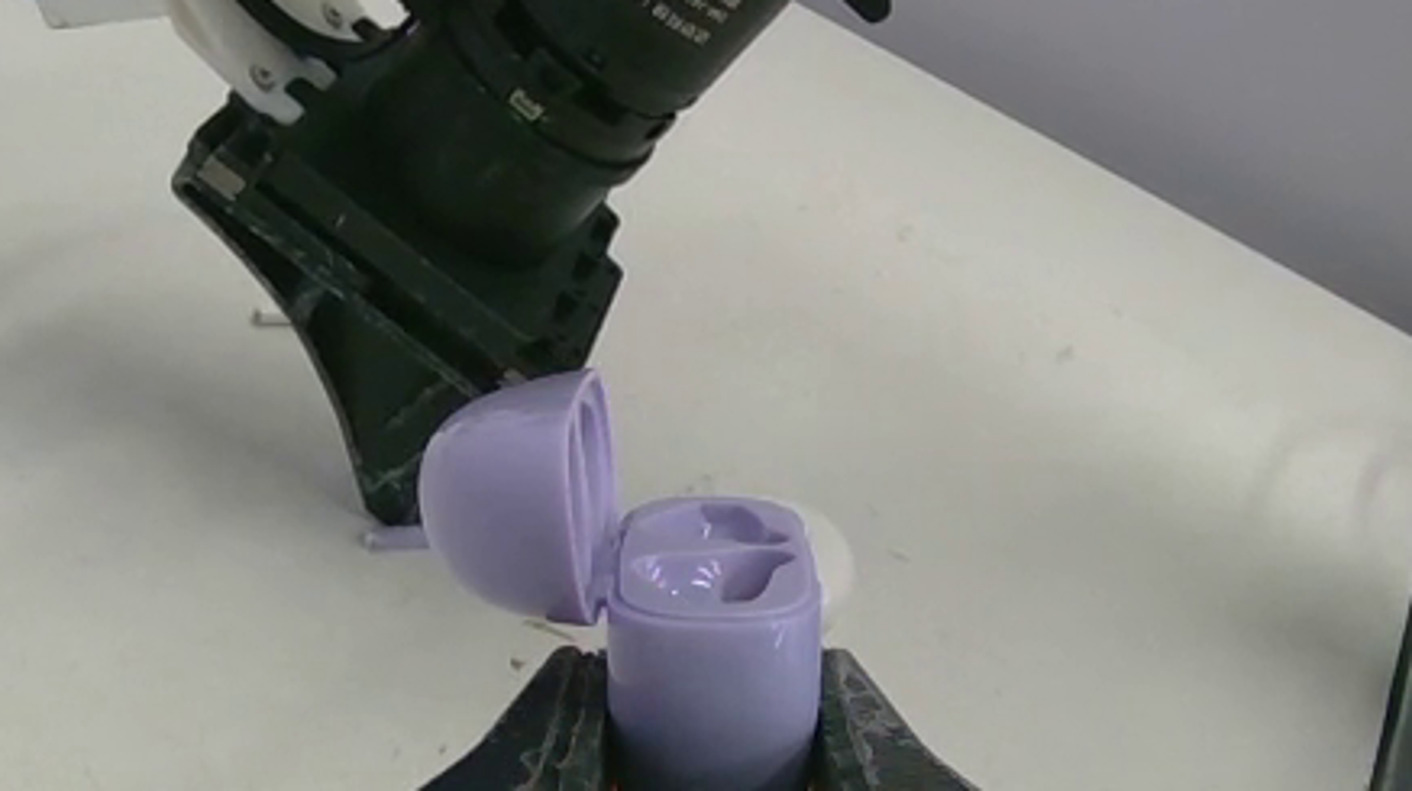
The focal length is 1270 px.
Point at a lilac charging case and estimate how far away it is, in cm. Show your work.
Position in the image: (702, 585)
Edges: (508, 387), (803, 788)
Size in the image = √((803 - 508)² + (788 - 387)²) = 498 px
Actual size ≈ 4.8 cm
Distance from the camera = focal length × actual size / size in the image = 1270 × 4.8 / 498 = 12.2 cm
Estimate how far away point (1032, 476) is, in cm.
48.3
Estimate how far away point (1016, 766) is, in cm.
37.8
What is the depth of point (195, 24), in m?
0.269
